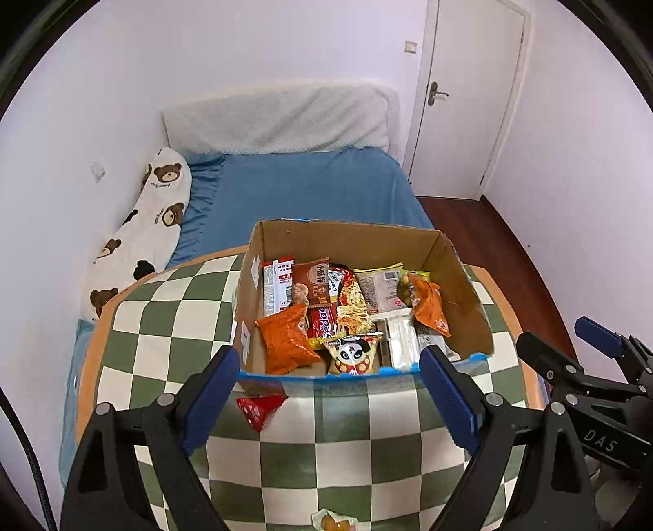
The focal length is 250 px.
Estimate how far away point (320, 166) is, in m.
1.307
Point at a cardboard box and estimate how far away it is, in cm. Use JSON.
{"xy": [359, 246], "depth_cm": 43.2}
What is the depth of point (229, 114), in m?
1.201
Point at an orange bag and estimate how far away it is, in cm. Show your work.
Position in the image: (284, 329)
Edge pixels: (279, 312), (294, 369)
Size in pixels = sqrt((294 - 279)**2 + (369 - 312)**2) = 59 px
Physical size ~ 8.0 cm
Distance from the camera = focal length * physical size / size in pixels = 250 * 8.0 / 59 = 33.9 cm
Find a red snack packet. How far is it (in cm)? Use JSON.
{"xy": [257, 410], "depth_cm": 29.2}
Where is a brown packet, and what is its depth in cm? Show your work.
Position in the image: (309, 275)
Edge pixels: (293, 282), (328, 281)
Size in pixels = sqrt((328 - 293)**2 + (282 - 281)**2) = 35 px
Physical size ~ 5.4 cm
Distance from the camera = focal length * physical size / size in pixels = 250 * 5.4 / 35 = 38.6 cm
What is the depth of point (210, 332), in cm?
35.4
